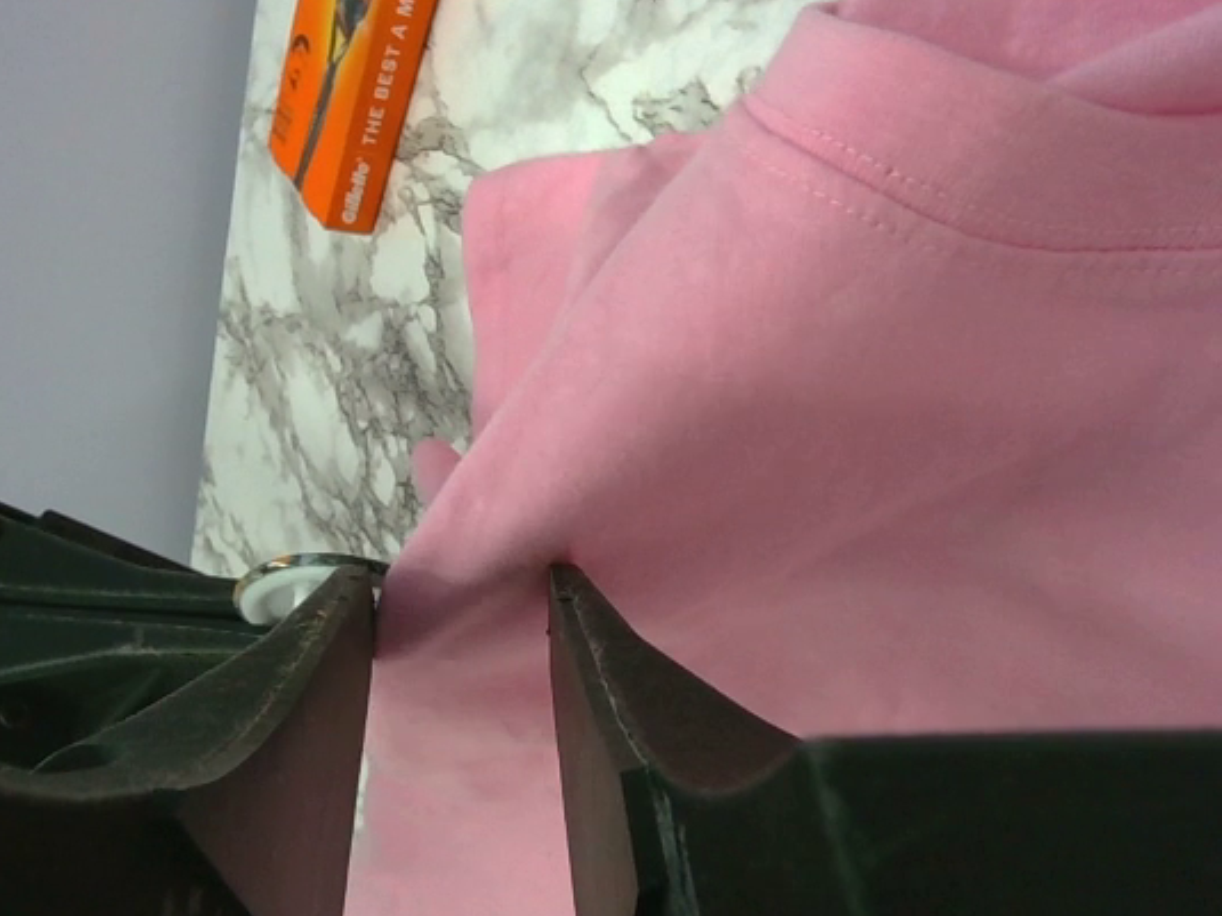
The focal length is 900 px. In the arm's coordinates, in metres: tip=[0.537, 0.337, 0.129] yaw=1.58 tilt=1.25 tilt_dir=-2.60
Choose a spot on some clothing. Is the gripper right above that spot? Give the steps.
Clothing: pixel (848, 366)
Going straight down, the gripper lands at: (518, 580)
Gap right in the image ≈ 0.034 m
Gap up in the image ≈ 0.036 m
Image right, in the arm's axes = (cos(yaw), sin(yaw)) = (cos(1.58), sin(1.58)) = (-0.009, 1.000)
Image up, in the arm's axes = (-sin(yaw), cos(yaw)) = (-1.000, -0.009)
Move = gap right × image right + gap up × image up = 0.034 × (-0.009, 1.000) + 0.036 × (-1.000, -0.009) = (-0.036, 0.034) m
Target = tip + move = (0.537, 0.337) + (-0.036, 0.034) = (0.501, 0.371) m
Distance to move = √((-0.036)² + 0.034²) = 0.050 m
Lined up (within 0.02 m)? 0.050 ≥ 0.02, so no
